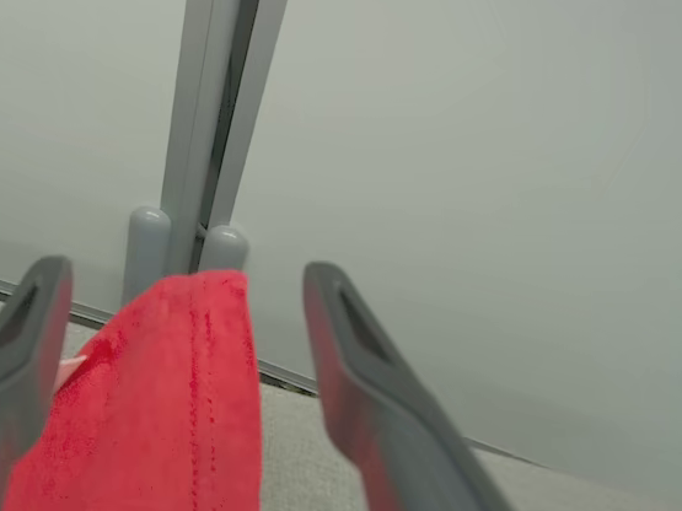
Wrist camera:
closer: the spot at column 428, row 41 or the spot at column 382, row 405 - The spot at column 382, row 405
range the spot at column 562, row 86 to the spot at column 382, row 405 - 38.5 centimetres
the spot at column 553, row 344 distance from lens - 56.9 centimetres
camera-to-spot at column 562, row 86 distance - 41.9 centimetres
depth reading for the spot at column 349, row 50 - 40.7 centimetres
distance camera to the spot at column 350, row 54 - 40.8 centimetres
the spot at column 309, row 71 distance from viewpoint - 41.7 centimetres
